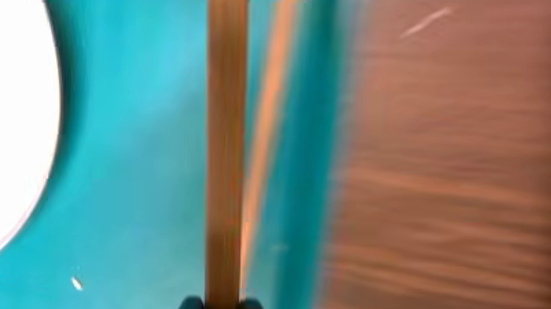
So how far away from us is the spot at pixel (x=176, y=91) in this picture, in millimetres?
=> I'd say 184 millimetres.
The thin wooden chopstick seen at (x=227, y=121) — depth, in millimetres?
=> The depth is 82 millimetres.
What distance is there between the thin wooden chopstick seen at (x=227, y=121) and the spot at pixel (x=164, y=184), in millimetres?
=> approx 119 millimetres
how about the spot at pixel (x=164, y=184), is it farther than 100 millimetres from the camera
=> yes
